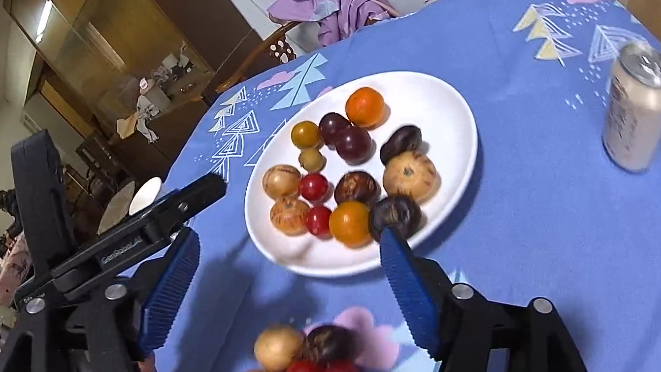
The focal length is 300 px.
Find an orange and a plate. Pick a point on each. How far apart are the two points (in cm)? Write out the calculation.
Orange: at (364, 106), depth ≈ 33.3 cm
Plate: at (418, 99), depth ≈ 32.0 cm
Gap across the image ≈ 6.3 cm
Depth gap = 33.3 - 32.0 = 1.3 cm
Total distance = √(gap across the image² + depth gap²) = √(6.3² + 1.3²) = 6.4 cm
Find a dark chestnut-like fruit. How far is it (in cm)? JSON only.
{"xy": [356, 186], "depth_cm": 27.4}
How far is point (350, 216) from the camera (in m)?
0.239
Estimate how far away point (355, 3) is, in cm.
90.9
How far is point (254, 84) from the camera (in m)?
0.668
